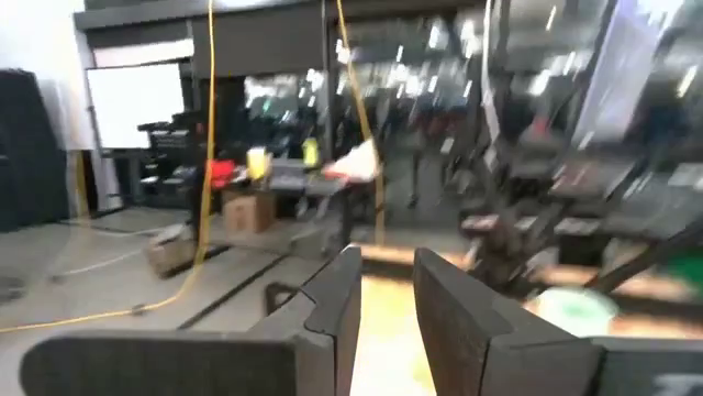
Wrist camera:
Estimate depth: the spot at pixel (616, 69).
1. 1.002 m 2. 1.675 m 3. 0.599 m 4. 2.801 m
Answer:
1
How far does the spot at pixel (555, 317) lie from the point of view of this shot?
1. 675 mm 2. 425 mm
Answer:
2
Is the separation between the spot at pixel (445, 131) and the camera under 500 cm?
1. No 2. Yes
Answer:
2
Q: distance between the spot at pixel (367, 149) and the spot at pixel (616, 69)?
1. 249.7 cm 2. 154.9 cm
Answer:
2
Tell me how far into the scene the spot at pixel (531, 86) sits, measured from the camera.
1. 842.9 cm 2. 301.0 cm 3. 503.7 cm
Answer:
2
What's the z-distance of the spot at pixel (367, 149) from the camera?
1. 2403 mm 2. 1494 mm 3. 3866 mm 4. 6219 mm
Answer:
1
